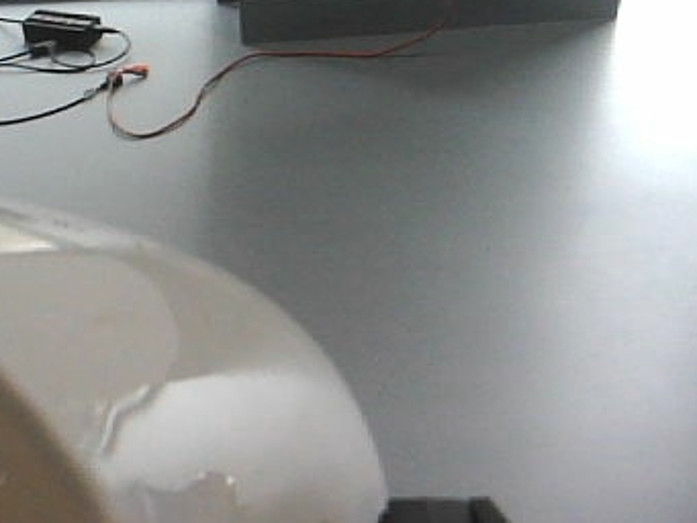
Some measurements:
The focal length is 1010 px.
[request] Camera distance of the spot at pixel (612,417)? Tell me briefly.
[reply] Maybe 1.43 m.
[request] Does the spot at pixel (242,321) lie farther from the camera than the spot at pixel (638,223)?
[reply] No
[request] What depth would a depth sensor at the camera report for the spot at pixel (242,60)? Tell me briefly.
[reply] Close to 2.28 m.
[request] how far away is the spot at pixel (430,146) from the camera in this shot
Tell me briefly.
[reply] 1.99 m, roughly.
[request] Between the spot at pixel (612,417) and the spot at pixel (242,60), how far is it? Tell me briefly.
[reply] 1.24 m
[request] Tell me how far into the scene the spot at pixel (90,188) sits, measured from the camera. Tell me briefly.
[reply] About 1.91 m from the camera.
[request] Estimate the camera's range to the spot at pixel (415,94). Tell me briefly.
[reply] Estimated at 2.14 m.
